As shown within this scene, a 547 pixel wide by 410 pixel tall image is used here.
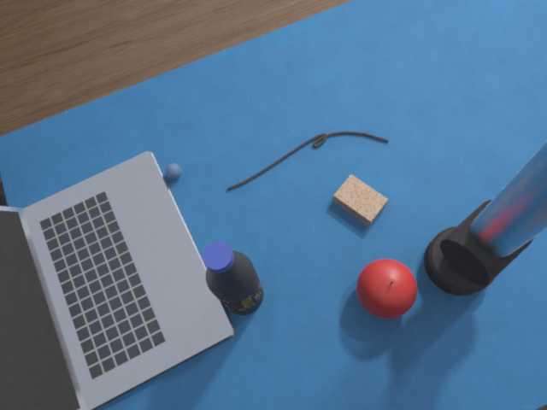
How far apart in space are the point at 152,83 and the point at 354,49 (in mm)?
371

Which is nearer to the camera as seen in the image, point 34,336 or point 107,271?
point 34,336

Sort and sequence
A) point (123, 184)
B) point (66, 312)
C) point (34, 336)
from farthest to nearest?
point (123, 184) > point (66, 312) > point (34, 336)

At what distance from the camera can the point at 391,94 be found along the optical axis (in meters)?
0.785

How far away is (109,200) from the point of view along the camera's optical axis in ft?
2.388

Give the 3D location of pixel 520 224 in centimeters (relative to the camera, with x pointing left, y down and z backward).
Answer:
(-24.0, 1.9, -44.1)

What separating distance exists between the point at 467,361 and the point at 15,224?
698 mm

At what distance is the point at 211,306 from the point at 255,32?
4.068 ft

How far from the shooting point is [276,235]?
2.310ft

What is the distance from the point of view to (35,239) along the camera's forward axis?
710 millimetres

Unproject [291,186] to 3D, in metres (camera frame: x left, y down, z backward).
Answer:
(-0.030, -0.030, -0.732)

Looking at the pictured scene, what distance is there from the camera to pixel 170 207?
71.7 cm

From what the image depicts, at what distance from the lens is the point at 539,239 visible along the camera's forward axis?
26.75 inches

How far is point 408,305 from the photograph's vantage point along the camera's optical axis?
1.963 ft

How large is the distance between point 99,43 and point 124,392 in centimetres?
139.6

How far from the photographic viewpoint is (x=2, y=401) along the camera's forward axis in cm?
54.0

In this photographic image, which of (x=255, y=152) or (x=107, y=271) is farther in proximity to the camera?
(x=255, y=152)
